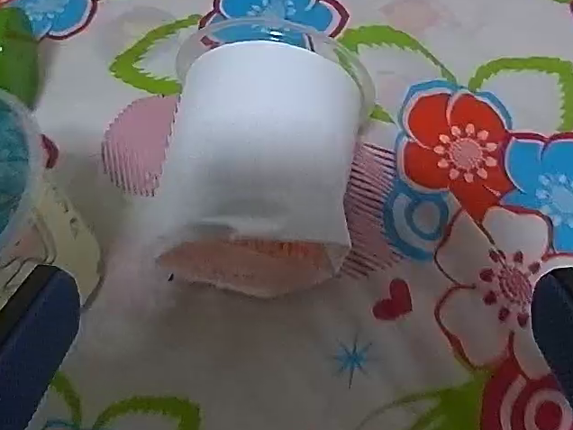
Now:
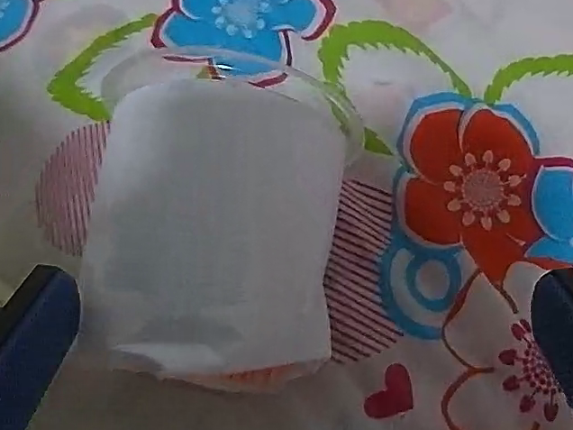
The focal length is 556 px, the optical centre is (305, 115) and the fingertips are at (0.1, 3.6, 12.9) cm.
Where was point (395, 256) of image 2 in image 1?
[396, 198]
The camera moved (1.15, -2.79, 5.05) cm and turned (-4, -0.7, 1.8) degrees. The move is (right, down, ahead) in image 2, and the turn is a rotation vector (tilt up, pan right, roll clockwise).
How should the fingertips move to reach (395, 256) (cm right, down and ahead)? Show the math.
Match in image 1: (396, 198)
Lens distortion: small
Corrected for the turn = (396, 198) rotated by (4, 0.7, -1.8) degrees = (404, 156)
Shift in y = 156 - 256 = -100 px
Pixels from centre = 156 - 115 = 41 px
Depth = (focal length * move down - pixels from centre * move ahead) / shift = (556 * (-2.79) - 41 * 5.05) / (-100) = (-1551.24 - 207.05) / (-100) = -1758.29 / (-100) = 17.6 cm
Right of the camera = (x - centre x) * depth / focal length = (395 - 305) * 17.6 / 556 = 2.8 cm
Down from the camera = (y - centre y) * depth / focal length = (256 - 115) * 17.6 / 556 = 4.5 cm
Offset = (right, down, depth) - fingertips = (2.8, 4.5, 17.6) - (0.1, 3.6, 12.9) = (2.7, 0.9, 4.7) cm
If I closed now, would that point be between the fingertips? no
